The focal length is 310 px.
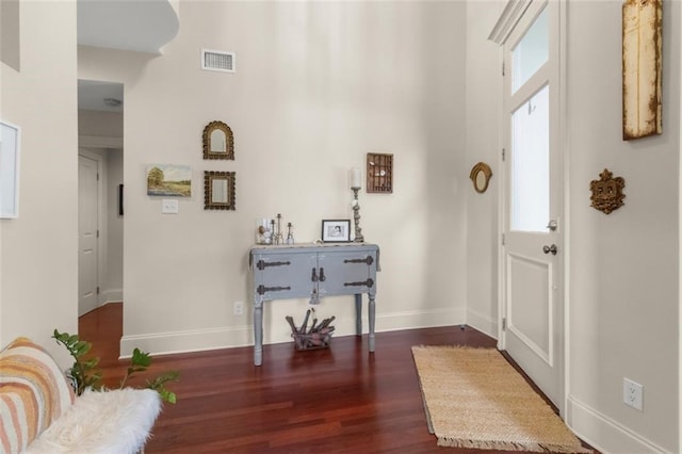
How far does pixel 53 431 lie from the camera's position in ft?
3.30

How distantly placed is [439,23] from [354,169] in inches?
73.9

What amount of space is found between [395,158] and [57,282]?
108 inches

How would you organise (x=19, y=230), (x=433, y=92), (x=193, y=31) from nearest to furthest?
(x=19, y=230)
(x=193, y=31)
(x=433, y=92)

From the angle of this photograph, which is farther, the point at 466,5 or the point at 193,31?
the point at 466,5

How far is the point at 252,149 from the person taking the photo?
2809 mm

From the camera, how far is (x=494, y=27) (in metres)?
2.67

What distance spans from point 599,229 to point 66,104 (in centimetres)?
257

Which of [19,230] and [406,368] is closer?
[19,230]

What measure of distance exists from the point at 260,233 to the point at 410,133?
5.98 ft

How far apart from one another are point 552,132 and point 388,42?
6.29 feet

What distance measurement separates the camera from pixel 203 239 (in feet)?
8.93

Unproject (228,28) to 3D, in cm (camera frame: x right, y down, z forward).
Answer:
(-98, -174, 274)

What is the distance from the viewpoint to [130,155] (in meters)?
2.56

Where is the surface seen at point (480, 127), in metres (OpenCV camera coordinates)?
(1.39, -1.00, 3.13)

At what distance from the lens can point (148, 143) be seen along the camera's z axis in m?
2.59

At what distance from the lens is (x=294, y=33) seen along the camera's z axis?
290 centimetres

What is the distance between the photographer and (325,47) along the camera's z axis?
117 inches

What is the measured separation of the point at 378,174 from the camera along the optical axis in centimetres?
313

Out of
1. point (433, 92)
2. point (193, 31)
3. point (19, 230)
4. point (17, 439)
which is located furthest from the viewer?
point (433, 92)

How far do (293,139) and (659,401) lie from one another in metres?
2.83

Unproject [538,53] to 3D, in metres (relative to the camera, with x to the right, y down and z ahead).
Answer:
(1.40, -1.22, 2.21)

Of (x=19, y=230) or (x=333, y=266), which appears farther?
(x=333, y=266)
